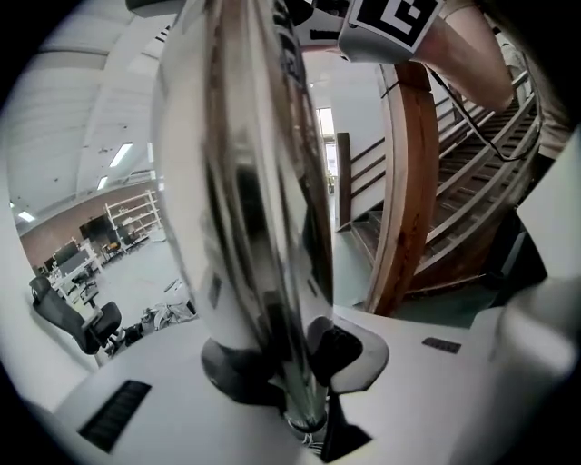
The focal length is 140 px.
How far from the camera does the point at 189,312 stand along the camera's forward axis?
0.818 metres

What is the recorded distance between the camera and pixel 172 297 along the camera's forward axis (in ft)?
2.675
